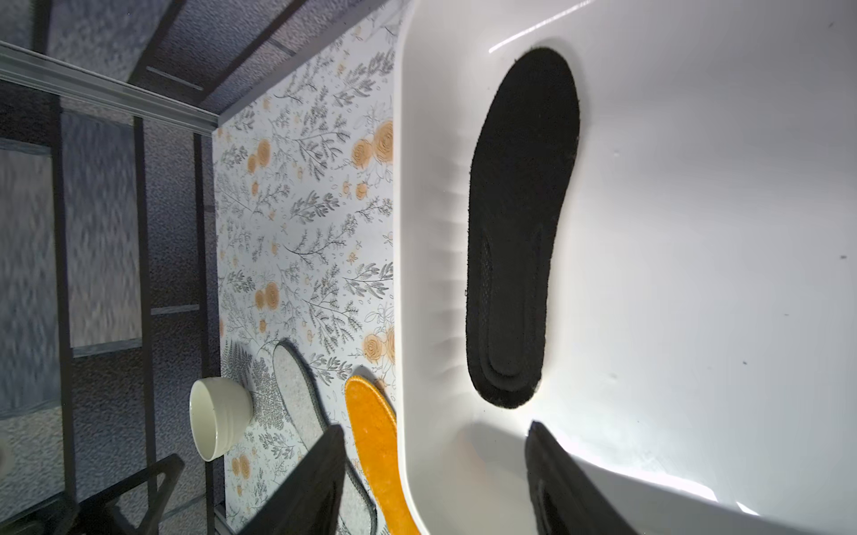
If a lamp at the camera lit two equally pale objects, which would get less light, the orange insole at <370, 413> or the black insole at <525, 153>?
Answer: The orange insole.
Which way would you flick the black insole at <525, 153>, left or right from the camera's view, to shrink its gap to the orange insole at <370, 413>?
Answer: Left.
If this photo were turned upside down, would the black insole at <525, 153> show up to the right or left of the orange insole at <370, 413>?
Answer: Left.
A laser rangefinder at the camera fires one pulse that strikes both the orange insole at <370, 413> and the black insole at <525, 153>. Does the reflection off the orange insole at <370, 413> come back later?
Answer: Yes.
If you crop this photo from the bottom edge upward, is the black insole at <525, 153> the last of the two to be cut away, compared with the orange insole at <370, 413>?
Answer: Yes.
